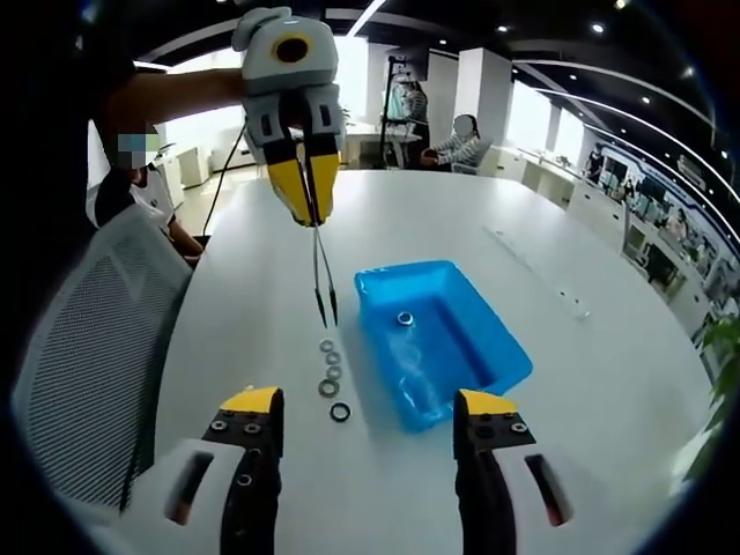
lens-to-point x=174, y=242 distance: 74.6 centimeters
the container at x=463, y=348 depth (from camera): 24.7 centimeters
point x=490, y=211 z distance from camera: 58.2 centimeters
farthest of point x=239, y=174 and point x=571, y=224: point x=239, y=174
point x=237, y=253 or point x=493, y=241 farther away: point x=493, y=241
